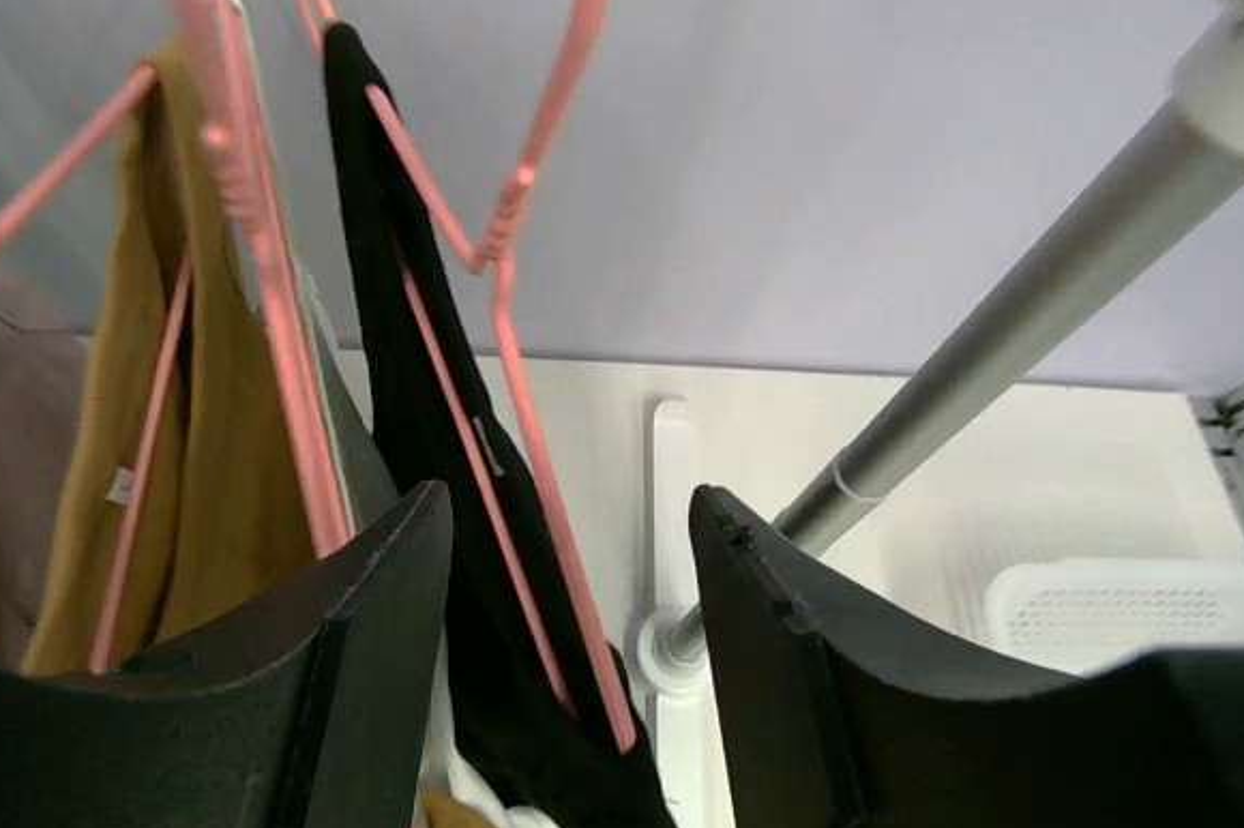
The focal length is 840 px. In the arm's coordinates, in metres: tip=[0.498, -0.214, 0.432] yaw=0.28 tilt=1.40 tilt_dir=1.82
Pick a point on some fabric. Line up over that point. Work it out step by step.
Fabric: at (20, 374)
Where the gripper would land: (465, 756)
Error right in the picture ≈ -0.215 m
Error up in the picture ≈ 0.134 m
Picture right, in the arm's axes = (cos(yaw), sin(yaw)) = (cos(0.28), sin(0.28)) = (0.961, 0.276)
Picture up, in the arm's axes = (-sin(yaw), cos(yaw)) = (-0.276, 0.961)
Move = error right × picture right + error up × picture up = -0.215 × (0.961, 0.276) + 0.134 × (-0.276, 0.961) = (-0.244, 0.069) m
New position = tip + move = (0.498, -0.214) + (-0.244, 0.069) = (0.254, -0.145) m
Length of the move = √((-0.244)² + 0.069²) = 0.254 m
Lined up already (within 0.02 m)? 0.254 ≥ 0.02, so no
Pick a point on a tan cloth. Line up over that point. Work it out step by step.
Tan cloth: at (221, 528)
Where the gripper would land: (465, 756)
Error right in the picture ≈ -0.099 m
Error up in the picture ≈ 0.047 m
Picture right, in the arm's axes = (cos(yaw), sin(yaw)) = (cos(0.28), sin(0.28)) = (0.961, 0.276)
Picture up, in the arm's axes = (-sin(yaw), cos(yaw)) = (-0.276, 0.961)
Move = error right × picture right + error up × picture up = -0.099 × (0.961, 0.276) + 0.047 × (-0.276, 0.961) = (-0.108, 0.018) m
New position = tip + move = (0.498, -0.214) + (-0.108, 0.018) = (0.390, -0.196) m
Length of the move = √((-0.108)² + 0.018²) = 0.109 m
Lined up already (within 0.02 m)? 0.109 ≥ 0.02, so no
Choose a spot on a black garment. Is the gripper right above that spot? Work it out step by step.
Black garment: at (631, 818)
Where the gripper would land: (465, 756)
Error right in the picture ≈ 0.027 m
Error up in the picture ≈ -0.044 m
Picture right, in the arm's axes = (cos(yaw), sin(yaw)) = (cos(0.28), sin(0.28)) = (0.961, 0.276)
Picture up, in the arm's axes = (-sin(yaw), cos(yaw)) = (-0.276, 0.961)
Move = error right × picture right + error up × picture up = 0.027 × (0.961, 0.276) + (-0.044) × (-0.276, 0.961) = (0.038, -0.035) m
New position = tip + move = (0.498, -0.214) + (0.038, -0.035) = (0.536, -0.249) m
Length of the move = √(0.038² + (-0.035)²) = 0.052 m
Lined up (within 0.02 m)? 0.052 ≥ 0.02, so no
